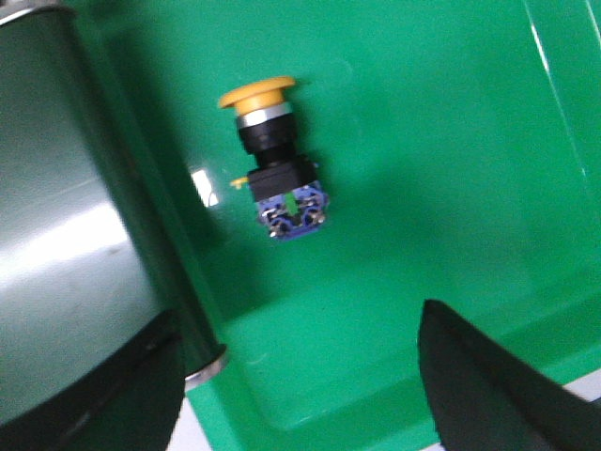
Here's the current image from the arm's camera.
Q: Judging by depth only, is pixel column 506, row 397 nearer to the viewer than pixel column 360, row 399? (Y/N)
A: Y.
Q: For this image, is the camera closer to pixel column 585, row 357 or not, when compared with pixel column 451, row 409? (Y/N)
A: N.
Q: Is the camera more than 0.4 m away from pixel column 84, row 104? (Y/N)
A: N.
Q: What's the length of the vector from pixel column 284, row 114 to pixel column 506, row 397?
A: Around 0.170 m.
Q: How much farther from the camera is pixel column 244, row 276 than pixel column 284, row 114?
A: Something like 0.034 m.
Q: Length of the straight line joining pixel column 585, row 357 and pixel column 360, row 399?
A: About 0.121 m, straight-line.
